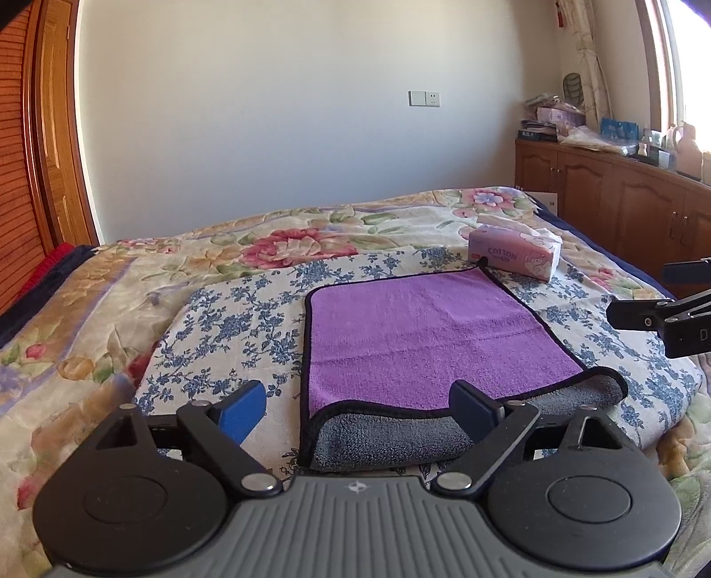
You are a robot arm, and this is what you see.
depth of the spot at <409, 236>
0.75 metres
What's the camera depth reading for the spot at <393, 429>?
0.23 metres
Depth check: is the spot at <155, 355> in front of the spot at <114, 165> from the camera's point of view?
Yes
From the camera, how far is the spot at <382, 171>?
1.66 metres
